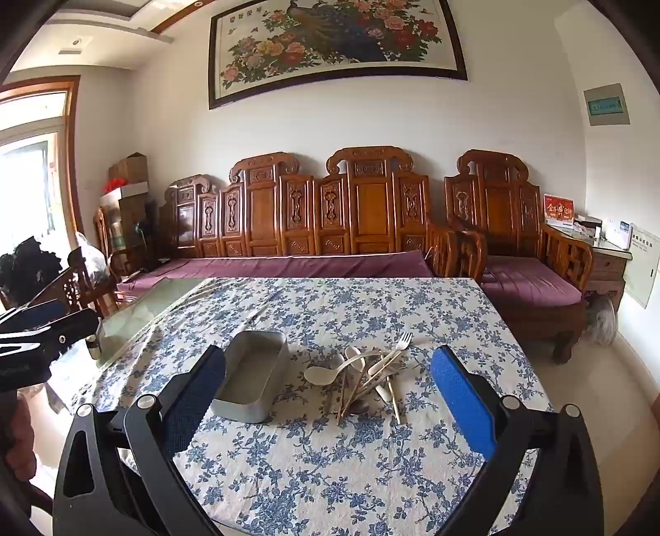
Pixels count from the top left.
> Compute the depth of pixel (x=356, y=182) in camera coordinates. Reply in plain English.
In this image, the depth of pixel (x=356, y=182) is roughly 146 cm.
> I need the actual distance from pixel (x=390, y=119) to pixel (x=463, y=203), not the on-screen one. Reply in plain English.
The segment joining pixel (x=390, y=119) and pixel (x=463, y=203) has a length of 68 cm.
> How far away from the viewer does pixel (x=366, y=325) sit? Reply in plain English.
From where the picture was taken, pixel (x=366, y=325) is about 64 cm away.
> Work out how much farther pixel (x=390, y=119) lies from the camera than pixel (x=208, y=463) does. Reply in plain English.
Measured from the camera, pixel (x=390, y=119) sits behind pixel (x=208, y=463) by 103 cm.
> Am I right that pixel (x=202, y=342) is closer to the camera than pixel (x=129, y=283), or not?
Yes.
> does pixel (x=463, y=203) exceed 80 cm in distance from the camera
Yes.
